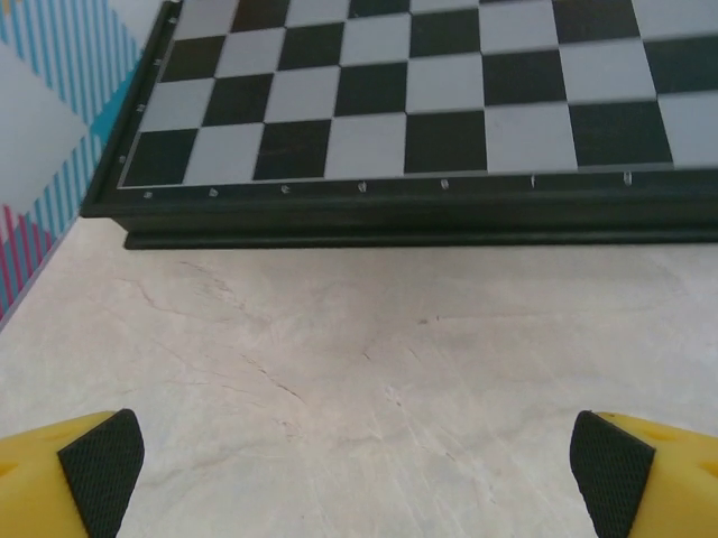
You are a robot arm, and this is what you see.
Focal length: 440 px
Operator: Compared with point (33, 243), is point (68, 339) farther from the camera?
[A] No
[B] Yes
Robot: A
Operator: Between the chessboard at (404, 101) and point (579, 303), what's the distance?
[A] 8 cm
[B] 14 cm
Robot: B
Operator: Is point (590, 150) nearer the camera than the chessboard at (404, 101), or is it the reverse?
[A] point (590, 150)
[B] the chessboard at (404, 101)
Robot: A
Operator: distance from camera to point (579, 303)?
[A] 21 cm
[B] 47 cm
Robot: A
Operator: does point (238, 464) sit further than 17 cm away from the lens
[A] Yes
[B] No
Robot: A
